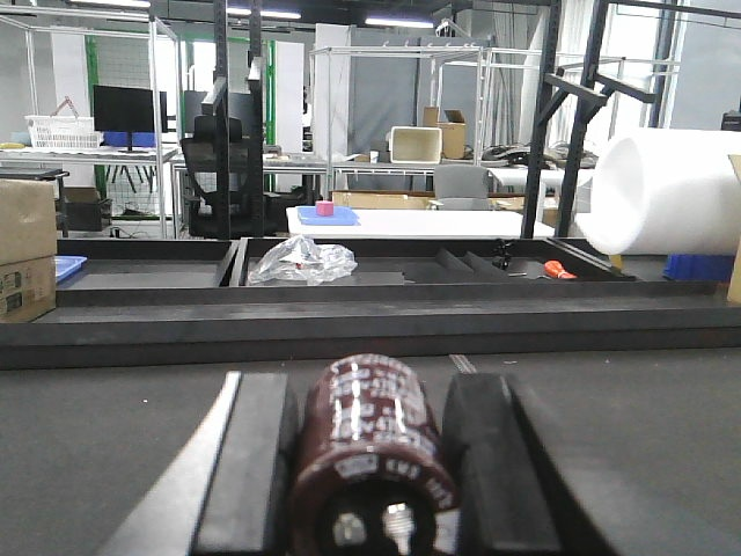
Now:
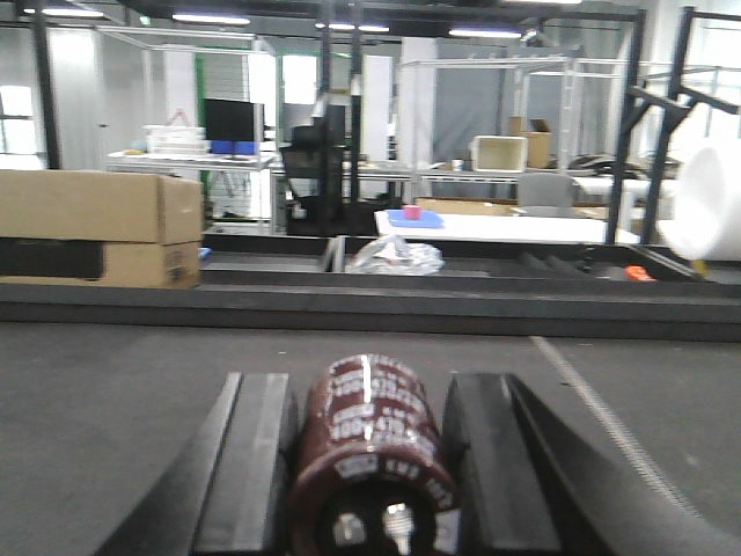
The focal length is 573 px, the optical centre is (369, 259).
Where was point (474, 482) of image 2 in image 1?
on the gripper
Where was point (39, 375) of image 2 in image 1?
out of view
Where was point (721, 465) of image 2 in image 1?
[654, 482]
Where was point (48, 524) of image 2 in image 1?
out of view
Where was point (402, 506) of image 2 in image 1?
moved
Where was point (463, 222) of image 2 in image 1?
[381, 217]
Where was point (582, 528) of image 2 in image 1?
on the gripper
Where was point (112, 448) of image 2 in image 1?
out of view
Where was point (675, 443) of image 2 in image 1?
[606, 460]
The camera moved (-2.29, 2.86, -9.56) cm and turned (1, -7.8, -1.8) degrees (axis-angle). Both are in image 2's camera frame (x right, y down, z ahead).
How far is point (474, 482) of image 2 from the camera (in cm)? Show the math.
Match in image 1: it moves with the camera, so can't triangulate
Depth ≈ 8.7 cm
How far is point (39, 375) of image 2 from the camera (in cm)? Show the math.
Match in image 1: out of view, so can't triangulate
Depth ≈ 88.5 cm
